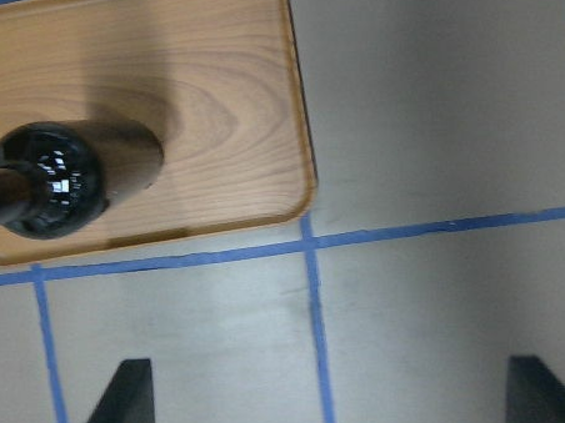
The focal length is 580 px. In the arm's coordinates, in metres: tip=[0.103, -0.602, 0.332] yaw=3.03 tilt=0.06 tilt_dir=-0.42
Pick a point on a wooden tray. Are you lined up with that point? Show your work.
Wooden tray: at (184, 51)
Where the gripper would land: (317, 195)
Offset right in the picture ≈ -0.112 m
Offset up in the picture ≈ 0.123 m
Picture right, in the arm's axes = (cos(yaw), sin(yaw)) = (cos(3.03), sin(3.03)) = (-0.994, 0.111)
Picture up, in the arm's axes = (-sin(yaw), cos(yaw)) = (-0.111, -0.994)
Move = offset right × picture right + offset up × picture up = -0.112 × (-0.994, 0.111) + 0.123 × (-0.111, -0.994) = (0.098, -0.135) m
Target = tip + move = (0.103, -0.602) + (0.098, -0.135) = (0.201, -0.737) m
Distance to move = √(0.098² + (-0.135)²) = 0.167 m
Lined up (within 0.02 m)? 0.167 ≥ 0.02, so no
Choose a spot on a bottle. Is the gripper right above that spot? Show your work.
Bottle: at (50, 176)
Where the gripper would land: (317, 195)
Offset right in the picture ≈ -0.148 m
Offset up in the picture ≈ 0.037 m
Picture right, in the arm's axes = (cos(yaw), sin(yaw)) = (cos(3.03), sin(3.03)) = (-0.994, 0.111)
Picture up, in the arm's axes = (-sin(yaw), cos(yaw)) = (-0.111, -0.994)
Move = offset right × picture right + offset up × picture up = -0.148 × (-0.994, 0.111) + 0.037 × (-0.111, -0.994) = (0.143, -0.053) m
Target = tip + move = (0.103, -0.602) + (0.143, -0.053) = (0.246, -0.655) m
Distance to move = √(0.143² + (-0.053)²) = 0.153 m
Lined up (within 0.02 m)? 0.153 ≥ 0.02, so no
